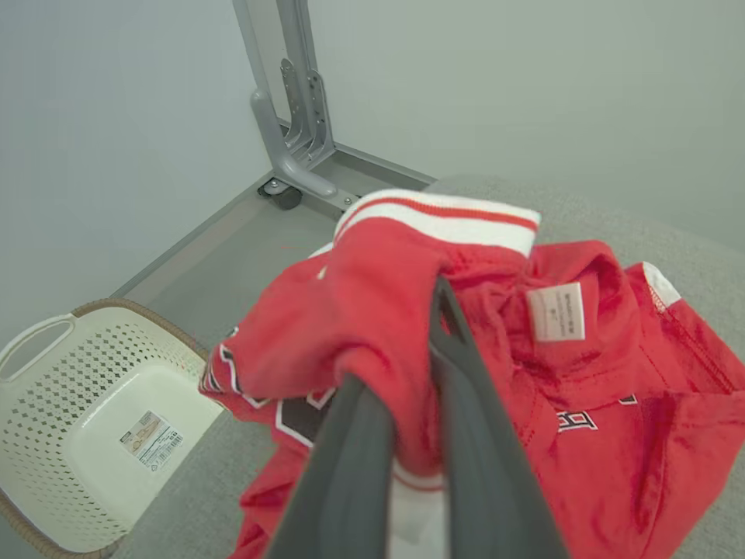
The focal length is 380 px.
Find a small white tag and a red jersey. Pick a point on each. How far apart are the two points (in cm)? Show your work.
Small white tag: at (556, 310), depth ~ 19.4 cm
Red jersey: at (608, 403), depth ~ 20.4 cm
Offset in the image plane ~ 6.2 cm
Depth offset = 20.4 - 19.4 = 1.0 cm
Straight-line distance = sqrt(offset in the image plane**2 + depth offset**2) = sqrt(6.2**2 + 1.0**2) = 6.3 cm
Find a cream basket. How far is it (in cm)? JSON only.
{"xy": [25, 435], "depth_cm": 47.2}
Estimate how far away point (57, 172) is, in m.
0.48
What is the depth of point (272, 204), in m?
0.88
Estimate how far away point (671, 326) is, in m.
0.23
